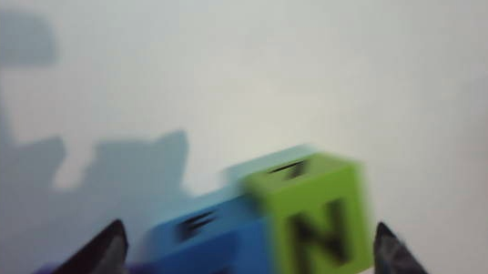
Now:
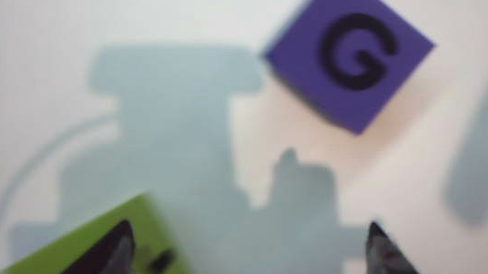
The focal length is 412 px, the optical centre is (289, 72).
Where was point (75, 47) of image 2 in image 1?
[329, 25]
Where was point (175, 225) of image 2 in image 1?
[361, 178]
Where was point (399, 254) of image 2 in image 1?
on the gripper
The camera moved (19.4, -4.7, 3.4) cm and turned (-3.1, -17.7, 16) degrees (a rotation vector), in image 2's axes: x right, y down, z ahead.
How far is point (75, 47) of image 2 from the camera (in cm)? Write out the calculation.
Match in image 1: (329, 25)
Lens distortion: small
Corrected for the turn = (329, 25) rotated by (3.1, 17.7, -16) degrees = (445, -31)
Parallax in x = 445 - 75 = 370 px
Pixels from centre = 445 - 289 = 156 px
Depth = (focal length * move right - pixels from centre * move ahead) / parallax = (412 * 19.4 - 156 * 3.4) / 370 = (7992.8 - 530.4) / 370 = 7462.4 / 370 = 20.2 cm
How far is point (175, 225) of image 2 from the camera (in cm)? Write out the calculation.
Match in image 1: (361, 178)
Lens distortion: small
Corrected for the turn = (361, 178) rotated by (3.1, 17.7, -16) degrees = (529, 121)
Parallax in x = 529 - 175 = 354 px
Pixels from centre = 529 - 289 = 240 px
Depth = (focal length * move right - pixels from centre * move ahead) / parallax = (412 * 19.4 - 240 * 3.4) / 354 = (7992.8 - 816) / 354 = 7176.8 / 354 = 20.3 cm
